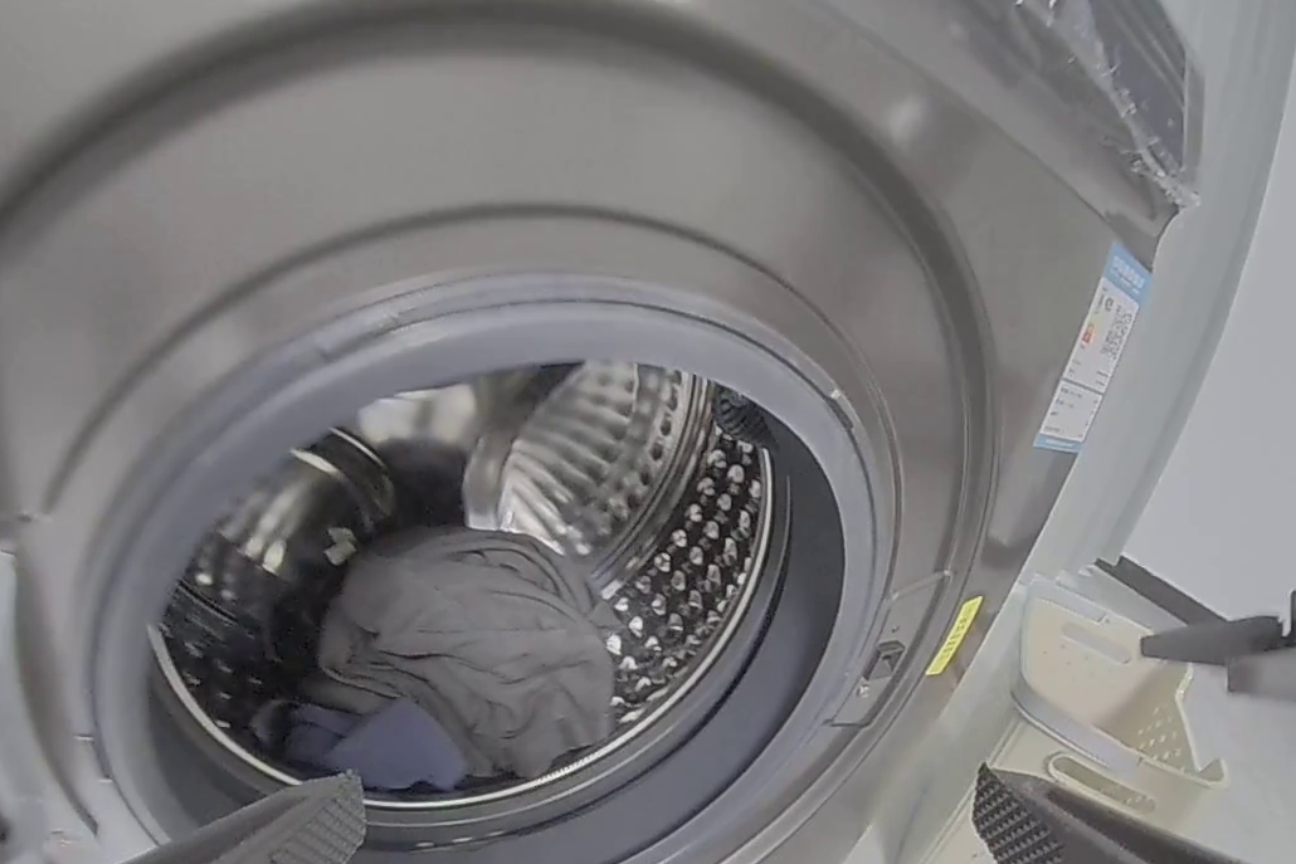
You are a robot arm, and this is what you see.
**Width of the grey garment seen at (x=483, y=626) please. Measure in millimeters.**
174 millimeters

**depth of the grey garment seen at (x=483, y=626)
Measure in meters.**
0.360 meters

